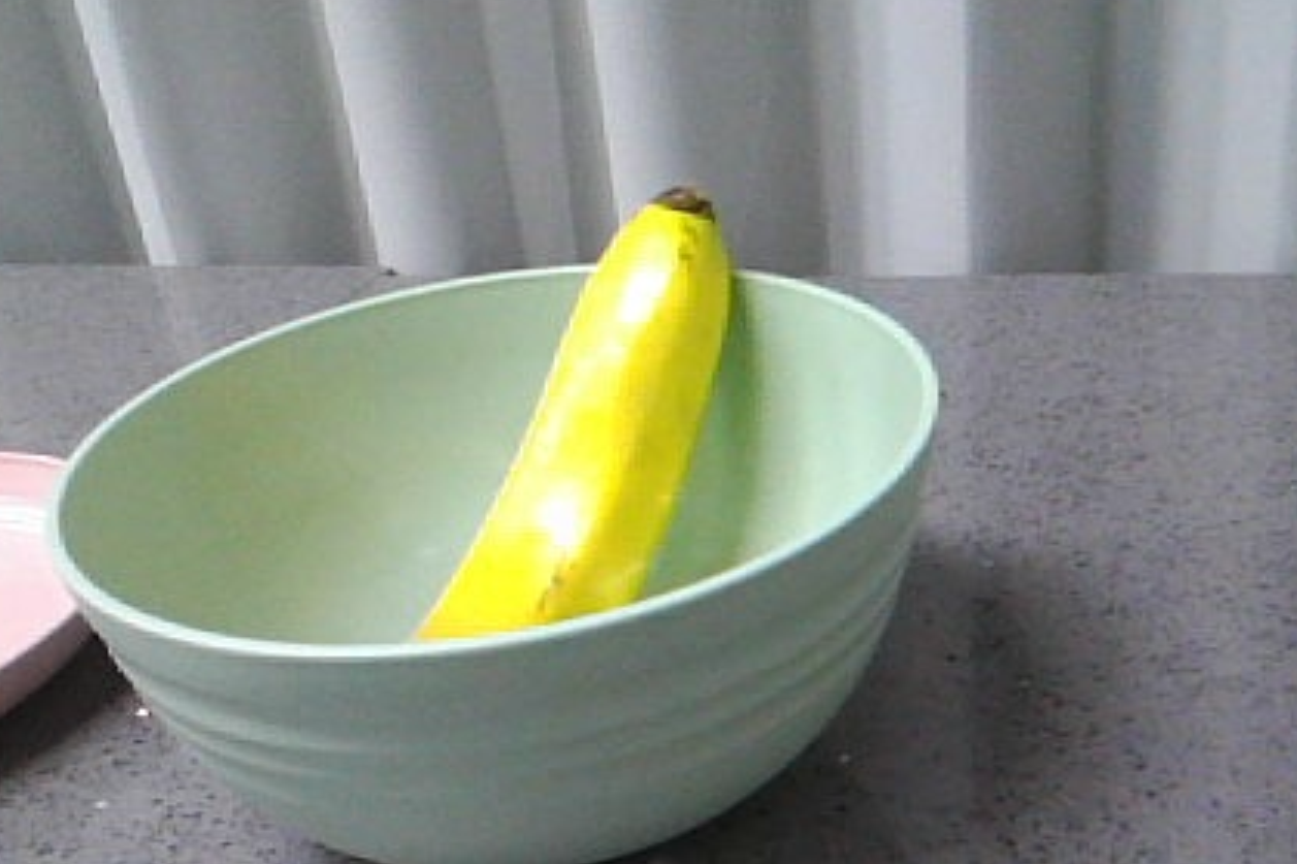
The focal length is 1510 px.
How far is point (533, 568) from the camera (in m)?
0.37
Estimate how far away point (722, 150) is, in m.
0.70
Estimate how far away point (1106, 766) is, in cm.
36.4
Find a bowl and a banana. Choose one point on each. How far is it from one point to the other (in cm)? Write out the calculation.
Bowl: pixel (267, 518), depth ≈ 40.5 cm
Banana: pixel (583, 509), depth ≈ 37.7 cm
Gap in the image plane ≈ 8.6 cm
Depth gap = 40.5 − 37.7 = 2.8 cm
Straight-line distance = √(gap in the image plane² + depth gap²) = √(8.6² + 2.8²) = 9.0 cm
